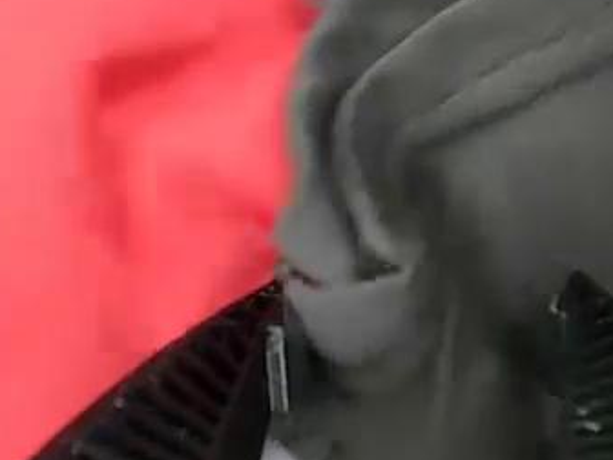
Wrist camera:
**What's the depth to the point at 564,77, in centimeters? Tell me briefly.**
Approximately 13.3 cm.

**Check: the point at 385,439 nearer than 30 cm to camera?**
yes

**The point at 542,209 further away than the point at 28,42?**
no

